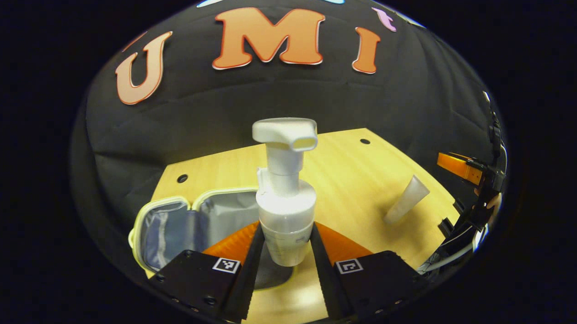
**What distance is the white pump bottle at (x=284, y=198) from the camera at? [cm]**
I'd estimate 9.7 cm.

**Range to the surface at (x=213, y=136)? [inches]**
That's 22.3 in.

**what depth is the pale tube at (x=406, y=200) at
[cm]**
The camera is 25.4 cm from the pale tube at (x=406, y=200).

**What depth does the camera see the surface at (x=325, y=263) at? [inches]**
Roughly 2.7 in from the viewpoint.

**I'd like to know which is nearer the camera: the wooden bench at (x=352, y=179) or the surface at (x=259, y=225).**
That's the surface at (x=259, y=225).

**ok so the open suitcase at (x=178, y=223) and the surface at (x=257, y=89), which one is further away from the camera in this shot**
The surface at (x=257, y=89) is deeper.

